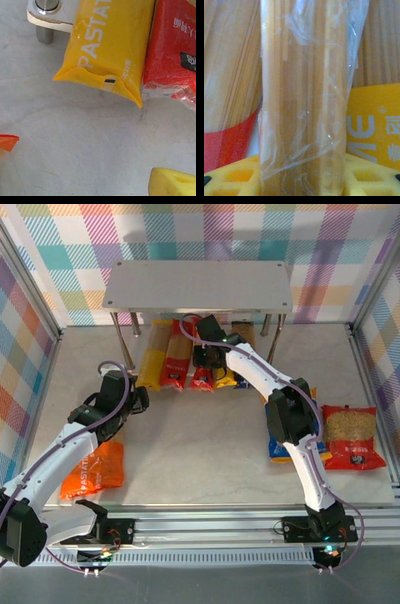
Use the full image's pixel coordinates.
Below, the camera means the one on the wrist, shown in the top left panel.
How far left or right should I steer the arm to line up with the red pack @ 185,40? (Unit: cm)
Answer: Roughly 11.3 centimetres to the right for the red pack @ 185,40.
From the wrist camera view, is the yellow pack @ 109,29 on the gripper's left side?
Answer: No
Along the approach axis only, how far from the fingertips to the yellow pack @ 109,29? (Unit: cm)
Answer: That'd be 14.8 centimetres.
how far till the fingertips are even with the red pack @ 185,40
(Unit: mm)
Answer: Around 152 millimetres to go.
